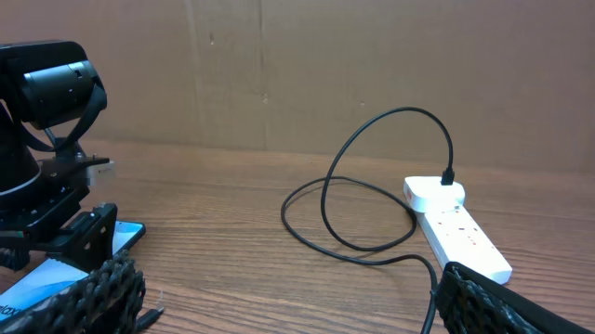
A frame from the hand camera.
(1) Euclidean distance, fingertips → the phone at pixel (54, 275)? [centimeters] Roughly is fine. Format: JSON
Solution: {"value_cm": 36}
